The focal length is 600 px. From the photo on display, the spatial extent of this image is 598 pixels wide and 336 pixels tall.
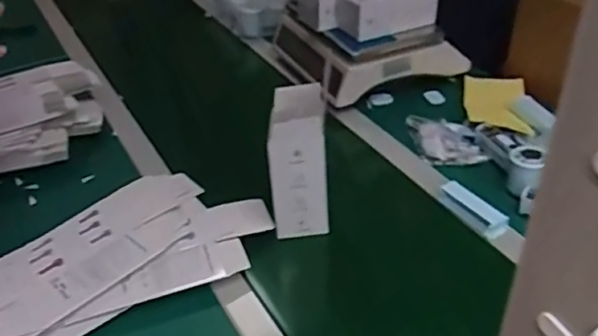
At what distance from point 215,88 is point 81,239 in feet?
2.628

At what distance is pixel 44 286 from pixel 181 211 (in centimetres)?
20.2

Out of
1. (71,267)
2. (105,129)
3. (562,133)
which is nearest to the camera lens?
(562,133)

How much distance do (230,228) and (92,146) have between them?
34.0cm

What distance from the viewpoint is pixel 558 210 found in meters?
0.208

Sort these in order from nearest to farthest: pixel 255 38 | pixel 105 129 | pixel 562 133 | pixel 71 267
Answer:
1. pixel 562 133
2. pixel 71 267
3. pixel 105 129
4. pixel 255 38

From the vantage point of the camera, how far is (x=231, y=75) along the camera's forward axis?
4.914 ft

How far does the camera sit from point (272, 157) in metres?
0.731

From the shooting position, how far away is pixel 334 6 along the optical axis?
3.478ft

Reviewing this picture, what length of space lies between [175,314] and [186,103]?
94.0 cm

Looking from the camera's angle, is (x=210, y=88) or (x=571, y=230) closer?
(x=571, y=230)

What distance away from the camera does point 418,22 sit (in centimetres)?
107.1

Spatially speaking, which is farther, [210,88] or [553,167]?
[210,88]

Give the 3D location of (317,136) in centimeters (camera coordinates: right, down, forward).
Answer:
(2.2, -3.9, 73.2)

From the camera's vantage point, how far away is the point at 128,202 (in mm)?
861

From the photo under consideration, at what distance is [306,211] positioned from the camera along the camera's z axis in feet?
2.608

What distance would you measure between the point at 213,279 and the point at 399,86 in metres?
0.540

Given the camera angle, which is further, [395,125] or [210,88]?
[210,88]

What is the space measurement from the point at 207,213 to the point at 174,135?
2.720ft

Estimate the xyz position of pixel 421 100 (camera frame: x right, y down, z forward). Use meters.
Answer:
(0.223, -0.122, 1.100)

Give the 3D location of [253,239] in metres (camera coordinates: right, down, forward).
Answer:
(-0.061, 0.096, 0.813)

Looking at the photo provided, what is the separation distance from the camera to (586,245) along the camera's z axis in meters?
0.204

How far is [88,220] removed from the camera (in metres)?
0.820
